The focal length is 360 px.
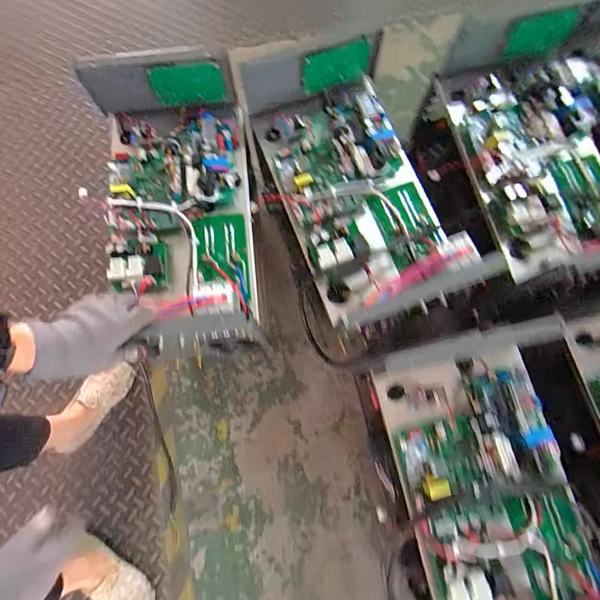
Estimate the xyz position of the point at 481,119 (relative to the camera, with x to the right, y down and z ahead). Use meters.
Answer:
(0.336, -0.334, 0.669)

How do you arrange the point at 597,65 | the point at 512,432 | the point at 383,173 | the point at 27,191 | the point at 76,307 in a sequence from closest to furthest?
the point at 76,307, the point at 512,432, the point at 383,173, the point at 597,65, the point at 27,191

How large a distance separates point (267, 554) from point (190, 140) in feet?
2.900

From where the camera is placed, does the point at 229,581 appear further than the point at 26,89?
No

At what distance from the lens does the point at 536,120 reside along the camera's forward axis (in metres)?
0.656

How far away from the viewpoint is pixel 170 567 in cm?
80.8

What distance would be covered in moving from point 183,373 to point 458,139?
794mm

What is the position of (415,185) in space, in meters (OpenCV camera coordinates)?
(0.207, -0.206, 0.648)

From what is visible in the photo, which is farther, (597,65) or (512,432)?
(597,65)

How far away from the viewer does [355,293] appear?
1.996 ft

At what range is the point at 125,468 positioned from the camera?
853 millimetres

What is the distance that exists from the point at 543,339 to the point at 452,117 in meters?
0.447

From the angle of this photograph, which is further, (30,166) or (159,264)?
(30,166)

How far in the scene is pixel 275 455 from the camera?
861 millimetres

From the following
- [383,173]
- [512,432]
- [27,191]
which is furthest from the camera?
[27,191]

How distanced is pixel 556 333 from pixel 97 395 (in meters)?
0.901

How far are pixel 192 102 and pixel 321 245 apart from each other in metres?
0.371

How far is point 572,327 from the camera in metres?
0.605

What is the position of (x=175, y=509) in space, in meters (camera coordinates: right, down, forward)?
(-0.289, 0.484, 0.836)

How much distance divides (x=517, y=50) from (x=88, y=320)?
841 mm

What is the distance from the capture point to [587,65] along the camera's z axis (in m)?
0.731

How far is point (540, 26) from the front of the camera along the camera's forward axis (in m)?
0.625

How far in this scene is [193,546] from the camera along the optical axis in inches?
32.26
